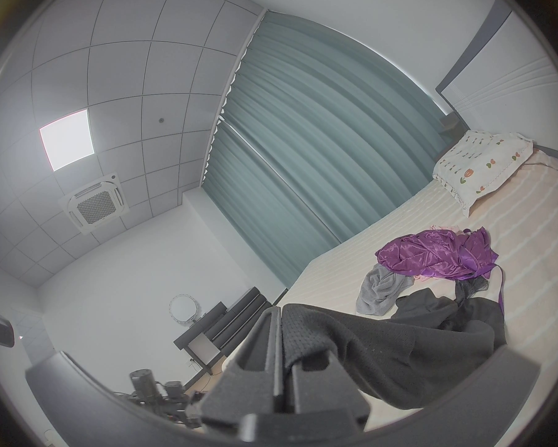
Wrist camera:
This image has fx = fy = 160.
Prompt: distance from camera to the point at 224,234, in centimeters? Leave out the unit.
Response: 303.2

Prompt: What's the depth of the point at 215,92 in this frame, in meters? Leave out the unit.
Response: 1.762

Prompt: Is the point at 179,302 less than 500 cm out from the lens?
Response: Yes

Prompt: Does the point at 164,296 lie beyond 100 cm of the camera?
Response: Yes

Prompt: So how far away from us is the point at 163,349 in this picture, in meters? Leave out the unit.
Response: 1.813

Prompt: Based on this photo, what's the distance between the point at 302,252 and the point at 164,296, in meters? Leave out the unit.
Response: 2.489

